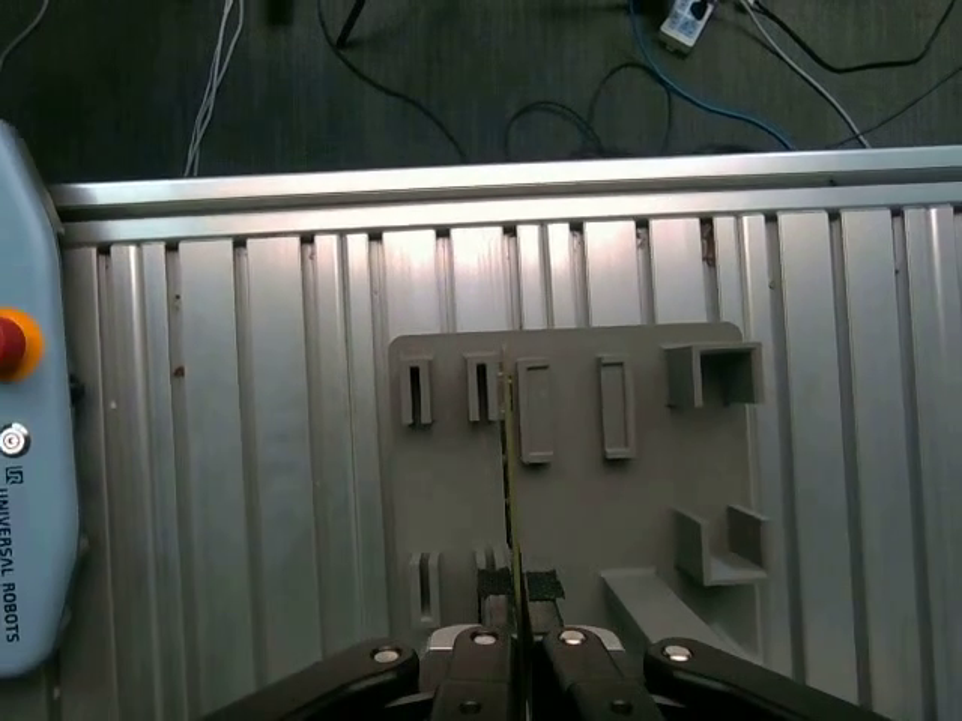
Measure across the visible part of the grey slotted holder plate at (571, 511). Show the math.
Real size ≈ 21.4 cm
Opposite edges: (383, 476), (748, 479)
Size in the image = sqrt((748 - 383)^2 + (479 - 476)^2) = 365 px
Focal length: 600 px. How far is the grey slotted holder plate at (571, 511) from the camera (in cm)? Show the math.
Depth = focal length * real size / size in the image = 600 * 21.4 / 365 = 35.2 cm
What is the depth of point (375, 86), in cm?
120.5
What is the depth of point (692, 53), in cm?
122.9
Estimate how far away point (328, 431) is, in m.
0.348
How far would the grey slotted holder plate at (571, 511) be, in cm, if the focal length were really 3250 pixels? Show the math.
Depth = focal length * real size / size in the image = 3250 * 21.4 / 365 = 190.5 cm
